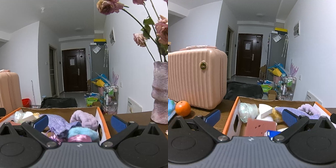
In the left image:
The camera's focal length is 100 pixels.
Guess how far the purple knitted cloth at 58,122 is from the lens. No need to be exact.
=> Approx. 0.22 metres.
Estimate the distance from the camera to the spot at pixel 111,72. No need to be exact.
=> Approx. 2.46 metres.
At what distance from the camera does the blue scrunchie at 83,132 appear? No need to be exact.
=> Approx. 0.19 metres.
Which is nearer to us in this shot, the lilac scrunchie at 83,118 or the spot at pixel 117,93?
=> The lilac scrunchie at 83,118.
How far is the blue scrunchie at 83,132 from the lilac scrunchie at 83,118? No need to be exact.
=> Approx. 0.07 metres.
